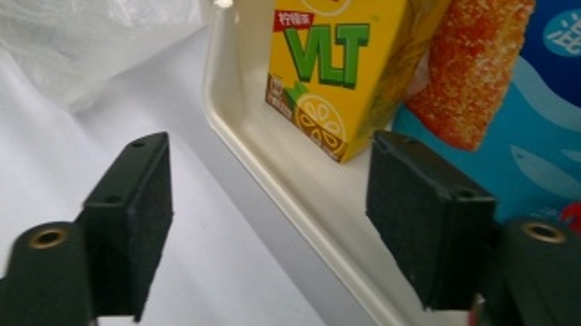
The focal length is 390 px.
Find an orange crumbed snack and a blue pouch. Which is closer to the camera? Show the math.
Orange crumbed snack: pixel (468, 60), depth ~ 16.3 cm
Blue pouch: pixel (569, 53), depth ~ 13.2 cm
Compare the depths: 13.2 < 16.3
Answer: blue pouch
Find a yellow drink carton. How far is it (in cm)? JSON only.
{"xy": [347, 33], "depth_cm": 16.7}
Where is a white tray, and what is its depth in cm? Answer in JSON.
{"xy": [280, 161], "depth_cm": 21.9}
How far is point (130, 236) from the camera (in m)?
0.069
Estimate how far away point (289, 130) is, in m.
0.233
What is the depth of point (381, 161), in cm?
9.4
